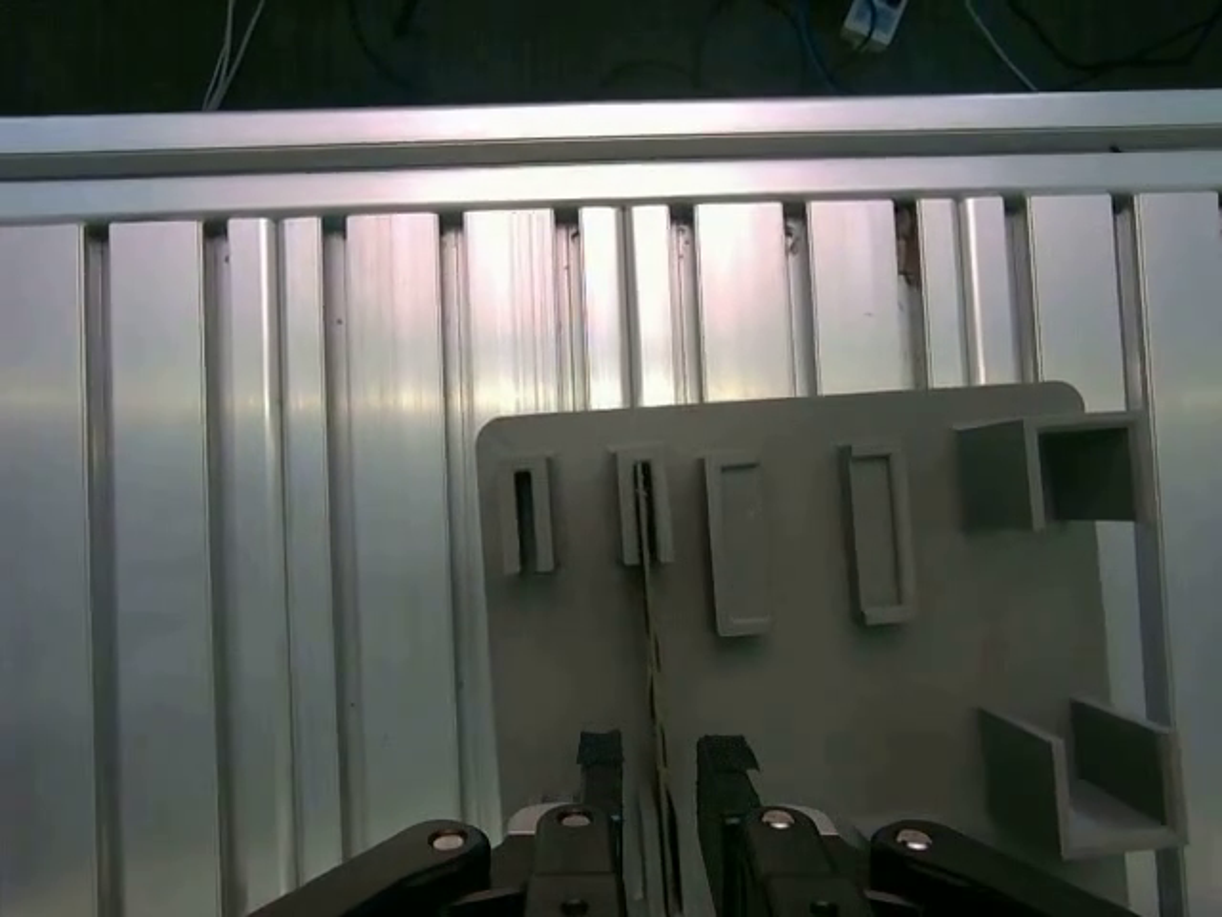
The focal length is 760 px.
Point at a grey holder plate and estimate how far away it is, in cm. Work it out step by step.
Pixel: (842, 629)
Edges: (495, 678), (1105, 638)
Span in the image = sqrt((1105 - 495)^2 + (678 - 638)^2) = 611 px
Actual span ≈ 20.5 cm
Depth = focal length * actual span / span in the image = 760 * 20.5 / 611 = 25.5 cm
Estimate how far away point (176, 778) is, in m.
0.247
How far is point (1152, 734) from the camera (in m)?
0.219
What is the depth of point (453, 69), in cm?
108.2
